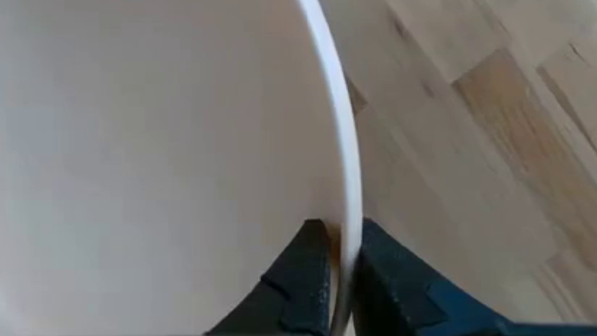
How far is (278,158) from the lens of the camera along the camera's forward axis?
11.6 cm

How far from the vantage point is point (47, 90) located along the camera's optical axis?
0.477ft

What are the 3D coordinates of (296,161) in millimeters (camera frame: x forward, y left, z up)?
(113, 1, 2)

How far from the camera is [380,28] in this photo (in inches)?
10.80

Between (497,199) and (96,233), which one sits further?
(497,199)

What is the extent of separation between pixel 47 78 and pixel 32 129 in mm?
18

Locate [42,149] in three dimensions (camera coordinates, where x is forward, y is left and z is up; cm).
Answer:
(15.0, 8.3, 0.6)

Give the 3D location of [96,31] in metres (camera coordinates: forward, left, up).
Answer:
(0.134, 0.058, 0.040)

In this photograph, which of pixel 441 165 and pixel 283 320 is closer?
pixel 283 320

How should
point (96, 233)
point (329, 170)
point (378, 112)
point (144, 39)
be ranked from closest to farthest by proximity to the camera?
point (329, 170)
point (144, 39)
point (96, 233)
point (378, 112)

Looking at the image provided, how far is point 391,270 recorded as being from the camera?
0.257 feet

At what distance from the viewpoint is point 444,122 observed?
277 mm

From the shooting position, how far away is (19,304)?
0.158 meters

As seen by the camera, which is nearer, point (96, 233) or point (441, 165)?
point (96, 233)

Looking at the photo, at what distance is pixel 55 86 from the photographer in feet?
0.474

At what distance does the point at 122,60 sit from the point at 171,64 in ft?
0.058

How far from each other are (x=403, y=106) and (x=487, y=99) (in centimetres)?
4.9

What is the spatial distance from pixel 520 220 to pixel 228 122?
22.1cm

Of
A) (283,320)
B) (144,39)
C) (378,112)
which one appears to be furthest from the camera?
(378,112)

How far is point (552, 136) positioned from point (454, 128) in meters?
0.057

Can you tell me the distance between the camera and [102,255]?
149 mm

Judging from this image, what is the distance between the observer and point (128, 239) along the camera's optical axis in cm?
14.6

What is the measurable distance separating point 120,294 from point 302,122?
0.086m
